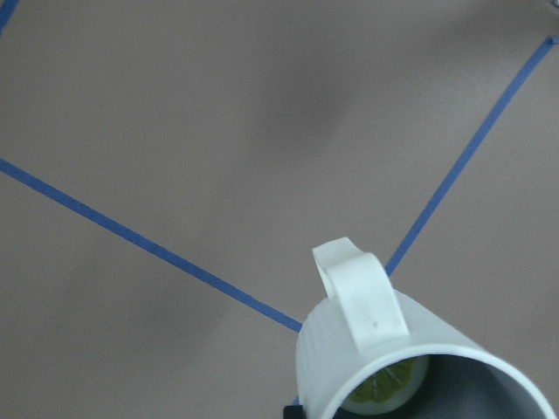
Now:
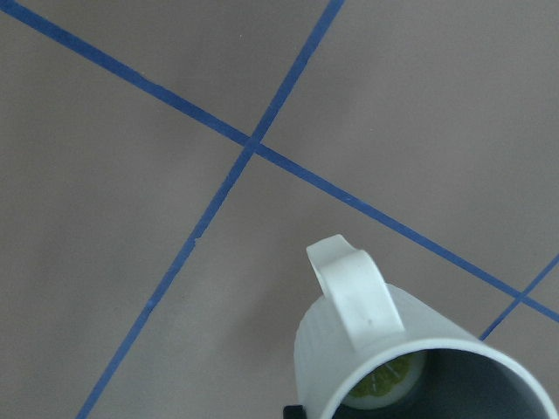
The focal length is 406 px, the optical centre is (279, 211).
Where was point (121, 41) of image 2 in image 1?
[242, 276]
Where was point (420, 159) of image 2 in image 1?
hidden
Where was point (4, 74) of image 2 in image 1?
[154, 301]
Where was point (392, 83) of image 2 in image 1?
[457, 298]
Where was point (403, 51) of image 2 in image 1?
[465, 274]
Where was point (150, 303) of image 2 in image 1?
out of view
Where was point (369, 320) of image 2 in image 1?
moved
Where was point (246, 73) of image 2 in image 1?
hidden
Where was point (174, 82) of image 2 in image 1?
[278, 303]
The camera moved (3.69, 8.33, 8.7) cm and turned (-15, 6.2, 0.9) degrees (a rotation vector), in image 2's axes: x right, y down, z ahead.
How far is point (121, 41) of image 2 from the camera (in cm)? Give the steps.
In image 1: (242, 276)
Lens distortion: small
Corrected for the turn = (242, 276) rotated by (15, -6.2, -0.9) degrees = (197, 170)
Disparity in y = 170 - 41 = 129 px
Pixels from centre = 170 - 211 = -41 px
Depth = (focal length * move down - pixels from centre * move ahead) / disparity = (406 * 8.33 - (-41) * 8.7) / 129 = (3381.98 - (-356.7)) / 129 = 3738.68 / 129 = 29.0 cm
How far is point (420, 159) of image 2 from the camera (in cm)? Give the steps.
In image 1: hidden, so can't triangulate
Depth by eye ~ 38.3 cm
